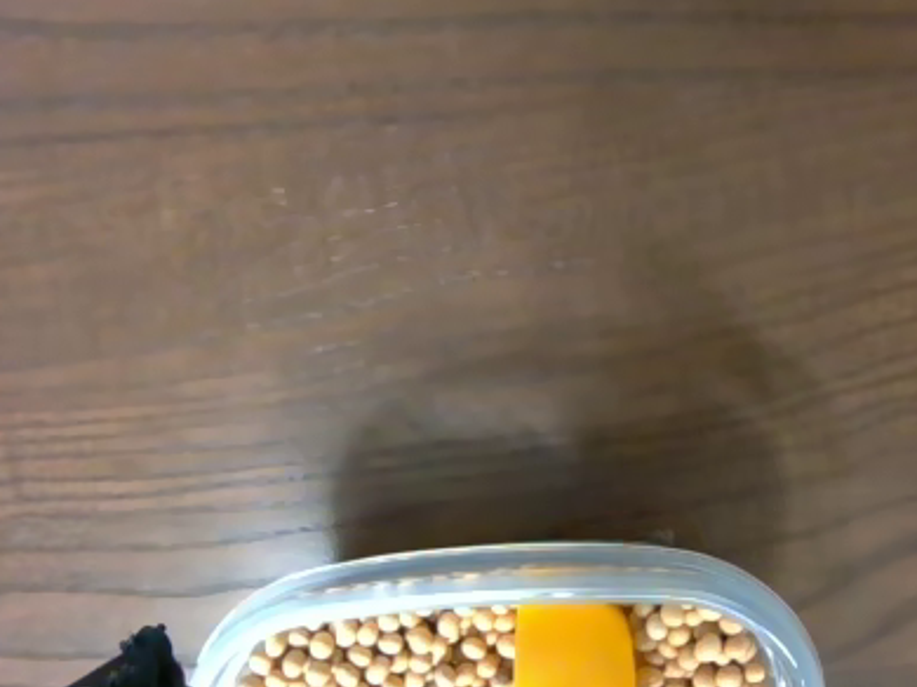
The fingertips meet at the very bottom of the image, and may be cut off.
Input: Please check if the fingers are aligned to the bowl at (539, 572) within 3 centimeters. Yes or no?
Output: No
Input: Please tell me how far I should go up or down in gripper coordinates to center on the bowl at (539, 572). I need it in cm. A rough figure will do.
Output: It's 4 centimeters down in the gripper's frame.
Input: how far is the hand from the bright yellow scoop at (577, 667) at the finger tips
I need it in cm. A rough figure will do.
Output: It measures 10 centimeters.
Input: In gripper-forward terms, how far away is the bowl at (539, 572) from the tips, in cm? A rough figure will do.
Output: About 8 centimeters, forward only.
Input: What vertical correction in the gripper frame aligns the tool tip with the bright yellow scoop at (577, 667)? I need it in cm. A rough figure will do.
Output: Shift 7 centimeters down.
